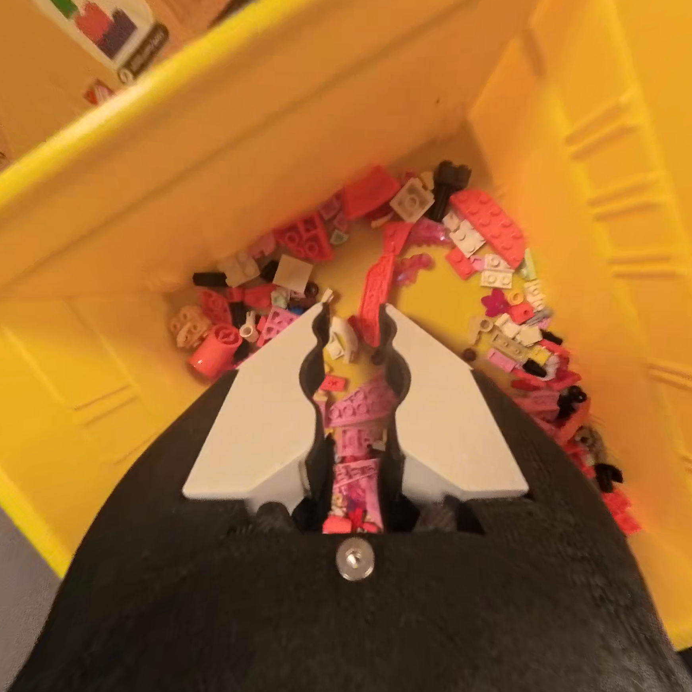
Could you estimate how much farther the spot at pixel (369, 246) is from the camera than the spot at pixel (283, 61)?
About 92 millimetres.

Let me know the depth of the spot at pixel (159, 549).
About 57 millimetres.

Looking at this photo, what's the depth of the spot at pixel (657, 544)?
About 179 millimetres.

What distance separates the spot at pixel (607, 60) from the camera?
About 85 millimetres.

